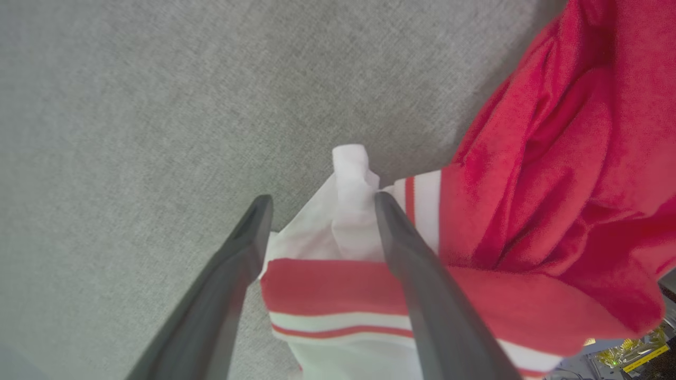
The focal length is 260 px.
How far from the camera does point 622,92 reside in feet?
0.265

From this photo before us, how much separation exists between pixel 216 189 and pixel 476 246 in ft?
0.418

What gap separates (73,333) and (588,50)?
376 millimetres

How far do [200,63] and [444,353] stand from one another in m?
0.143

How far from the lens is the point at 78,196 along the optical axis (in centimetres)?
15.3

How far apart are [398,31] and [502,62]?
0.148 feet

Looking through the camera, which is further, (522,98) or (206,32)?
(206,32)

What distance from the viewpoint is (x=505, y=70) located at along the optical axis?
0.106 meters

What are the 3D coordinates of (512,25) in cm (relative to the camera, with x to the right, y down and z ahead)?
(7.0, -6.2, 10.1)

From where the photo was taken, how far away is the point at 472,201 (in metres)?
0.105

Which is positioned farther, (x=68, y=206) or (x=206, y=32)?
(x=68, y=206)

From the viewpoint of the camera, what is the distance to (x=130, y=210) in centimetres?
14.9

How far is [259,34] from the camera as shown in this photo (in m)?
0.113

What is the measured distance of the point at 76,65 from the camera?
0.130 m

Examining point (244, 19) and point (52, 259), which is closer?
point (244, 19)

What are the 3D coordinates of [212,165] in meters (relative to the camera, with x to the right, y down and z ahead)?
(-0.065, -0.008, 0.133)

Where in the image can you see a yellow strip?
[641, 360]

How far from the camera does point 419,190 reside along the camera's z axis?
0.368 feet
